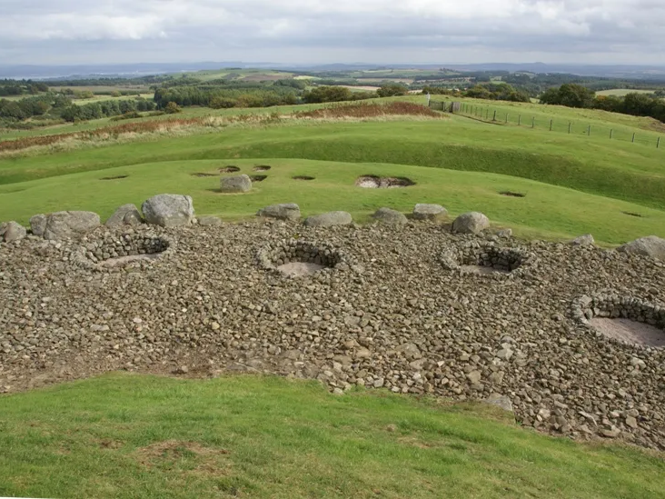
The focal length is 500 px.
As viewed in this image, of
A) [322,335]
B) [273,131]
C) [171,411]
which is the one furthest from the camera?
[273,131]

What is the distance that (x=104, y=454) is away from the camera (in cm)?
792

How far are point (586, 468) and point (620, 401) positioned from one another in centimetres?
357

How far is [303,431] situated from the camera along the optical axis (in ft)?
32.3

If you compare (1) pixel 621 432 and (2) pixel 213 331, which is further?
(2) pixel 213 331

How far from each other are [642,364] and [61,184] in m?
32.1

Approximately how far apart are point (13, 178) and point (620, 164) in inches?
1837

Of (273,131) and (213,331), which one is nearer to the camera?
(213,331)

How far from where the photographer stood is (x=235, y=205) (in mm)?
26526

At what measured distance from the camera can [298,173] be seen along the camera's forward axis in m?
33.2

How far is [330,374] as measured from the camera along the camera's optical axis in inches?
531

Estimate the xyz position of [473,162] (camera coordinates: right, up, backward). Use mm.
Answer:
(11251, 6944, -39449)

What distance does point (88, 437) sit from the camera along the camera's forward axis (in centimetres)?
856

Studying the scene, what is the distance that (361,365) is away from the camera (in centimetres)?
1390

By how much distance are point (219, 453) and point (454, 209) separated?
20043 millimetres

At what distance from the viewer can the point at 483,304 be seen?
17.0 metres

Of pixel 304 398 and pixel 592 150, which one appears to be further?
pixel 592 150

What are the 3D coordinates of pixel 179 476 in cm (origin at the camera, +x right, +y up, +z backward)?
(-228, -338, -748)

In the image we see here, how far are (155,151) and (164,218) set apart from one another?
24.0 meters

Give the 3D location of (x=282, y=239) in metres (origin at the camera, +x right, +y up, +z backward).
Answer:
(-2.15, 0.44, -21.77)

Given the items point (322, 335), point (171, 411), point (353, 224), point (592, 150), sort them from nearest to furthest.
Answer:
point (171, 411)
point (322, 335)
point (353, 224)
point (592, 150)

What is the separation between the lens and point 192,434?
9.07 m

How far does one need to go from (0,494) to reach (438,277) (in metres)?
15.0
